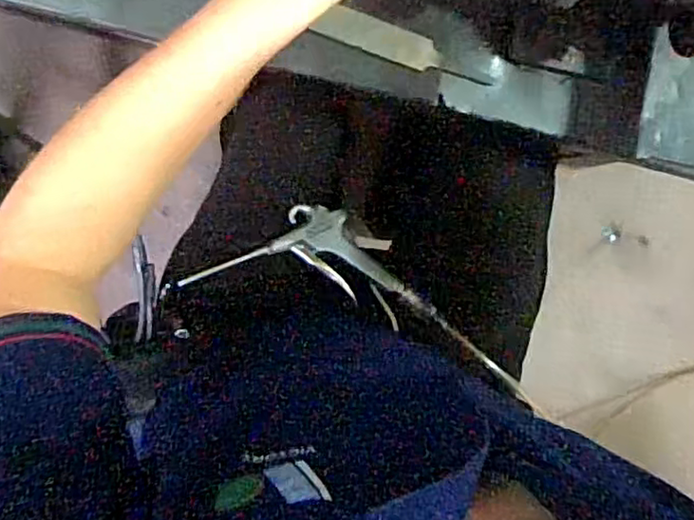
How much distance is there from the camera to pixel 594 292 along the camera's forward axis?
4.034 ft

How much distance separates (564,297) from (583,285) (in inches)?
1.68

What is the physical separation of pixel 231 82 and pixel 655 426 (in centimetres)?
111.0

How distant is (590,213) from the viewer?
1.214 m

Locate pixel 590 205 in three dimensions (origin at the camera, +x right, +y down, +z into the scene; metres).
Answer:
(0.451, -0.101, 1.212)

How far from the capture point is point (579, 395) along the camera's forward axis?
1240mm

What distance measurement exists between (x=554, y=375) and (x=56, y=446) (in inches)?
39.32

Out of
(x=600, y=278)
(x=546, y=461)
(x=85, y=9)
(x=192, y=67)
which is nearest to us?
(x=192, y=67)

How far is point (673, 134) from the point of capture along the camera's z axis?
52.9 cm

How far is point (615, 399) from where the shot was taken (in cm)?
121.1

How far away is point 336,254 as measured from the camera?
2.003ft

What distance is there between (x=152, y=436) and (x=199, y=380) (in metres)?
0.061

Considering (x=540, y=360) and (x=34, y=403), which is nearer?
(x=34, y=403)

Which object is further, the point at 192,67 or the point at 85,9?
the point at 85,9

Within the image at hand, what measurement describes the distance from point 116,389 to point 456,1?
406 mm

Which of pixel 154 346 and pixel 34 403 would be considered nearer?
pixel 34 403

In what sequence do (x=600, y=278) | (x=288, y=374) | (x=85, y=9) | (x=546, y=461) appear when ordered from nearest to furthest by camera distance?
1. (x=85, y=9)
2. (x=546, y=461)
3. (x=288, y=374)
4. (x=600, y=278)

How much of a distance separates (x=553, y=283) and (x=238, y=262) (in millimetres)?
838

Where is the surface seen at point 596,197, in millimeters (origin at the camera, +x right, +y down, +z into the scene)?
(458, -114, 1203)

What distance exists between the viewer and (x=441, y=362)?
59.7cm

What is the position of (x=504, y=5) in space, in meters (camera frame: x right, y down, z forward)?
(0.118, -0.191, 0.487)

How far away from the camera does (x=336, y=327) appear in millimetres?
602

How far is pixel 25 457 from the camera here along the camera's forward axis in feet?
1.551
